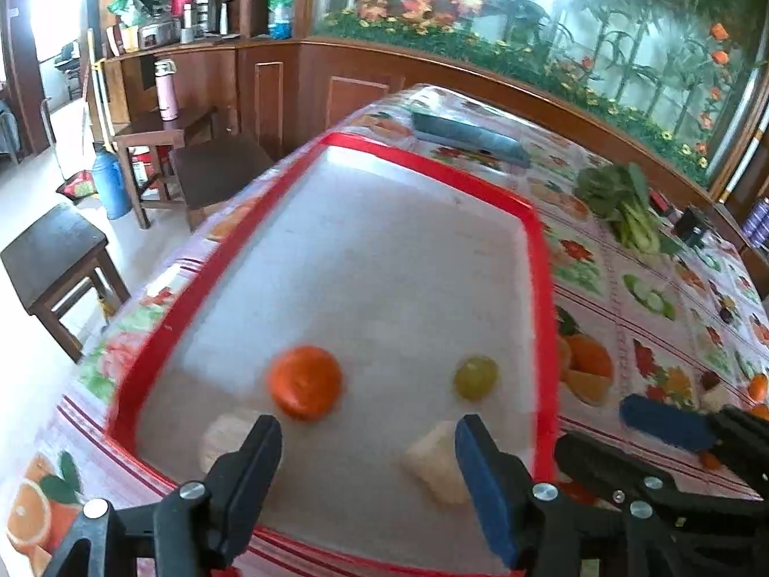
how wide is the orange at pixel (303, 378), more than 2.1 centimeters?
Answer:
Yes.
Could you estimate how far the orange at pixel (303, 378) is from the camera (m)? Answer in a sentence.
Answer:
The camera sees the orange at pixel (303, 378) at a depth of 0.149 meters.
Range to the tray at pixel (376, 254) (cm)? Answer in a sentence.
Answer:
The distance from the camera to the tray at pixel (376, 254) is 23.9 centimeters.
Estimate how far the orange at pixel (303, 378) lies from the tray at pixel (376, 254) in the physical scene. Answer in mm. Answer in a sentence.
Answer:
The 3D distance between the tray at pixel (376, 254) and the orange at pixel (303, 378) comes to 121 millimeters.
